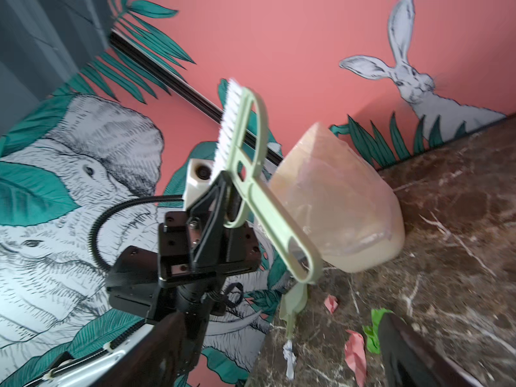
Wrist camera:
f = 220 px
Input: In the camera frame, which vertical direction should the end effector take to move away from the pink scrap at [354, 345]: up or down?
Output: up
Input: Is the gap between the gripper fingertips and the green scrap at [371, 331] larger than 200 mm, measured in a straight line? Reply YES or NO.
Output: YES
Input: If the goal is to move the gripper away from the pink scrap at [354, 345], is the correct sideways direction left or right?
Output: left
